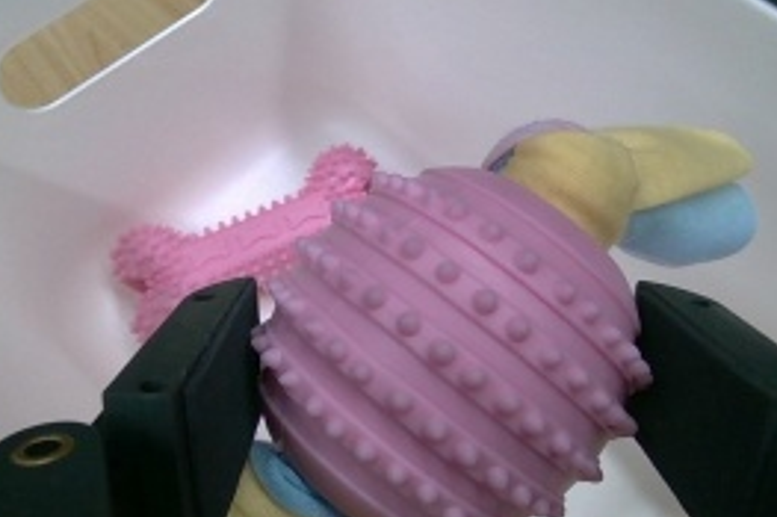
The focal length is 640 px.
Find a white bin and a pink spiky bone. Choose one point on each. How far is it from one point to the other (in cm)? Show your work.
White bin: at (394, 51), depth ≈ 25.2 cm
Pink spiky bone: at (169, 261), depth ≈ 24.8 cm
Gap across the image ≈ 12.0 cm
Depth gap = 25.2 - 24.8 = 0.4 cm
Distance = √(gap across the image² + depth gap²) = √(12.0² + 0.4²) = 12.0 cm
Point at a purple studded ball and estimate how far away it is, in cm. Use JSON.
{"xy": [456, 367], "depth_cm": 7.6}
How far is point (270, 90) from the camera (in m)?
0.279
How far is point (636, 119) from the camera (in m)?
0.192
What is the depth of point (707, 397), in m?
0.079
